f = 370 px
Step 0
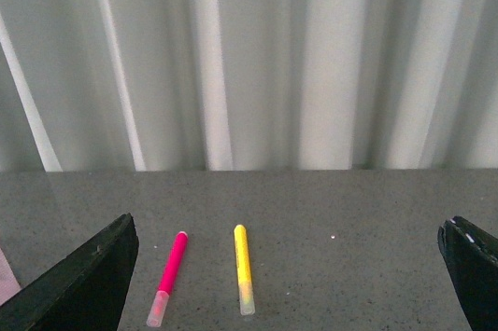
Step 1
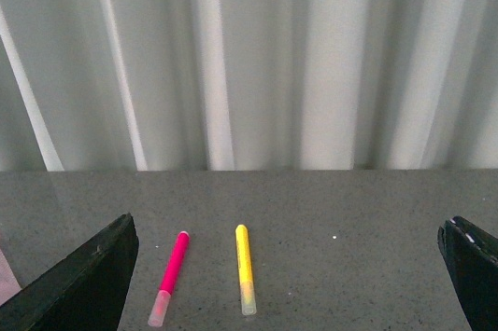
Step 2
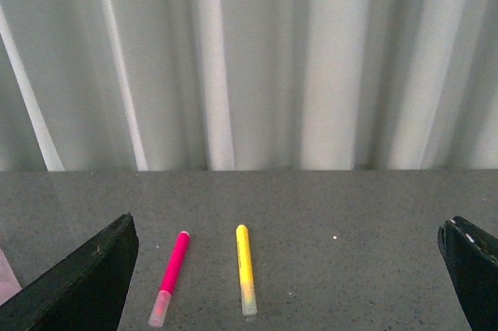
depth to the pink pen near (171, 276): 43.6 cm
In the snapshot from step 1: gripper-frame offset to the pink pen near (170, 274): Left: 10.6 cm, down: 28.3 cm, forward: 22.6 cm
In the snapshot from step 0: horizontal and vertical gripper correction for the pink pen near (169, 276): Left: 10.7 cm, down: 28.4 cm
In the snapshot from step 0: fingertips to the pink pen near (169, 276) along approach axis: 22.4 cm
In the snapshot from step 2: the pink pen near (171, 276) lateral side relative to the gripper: Left
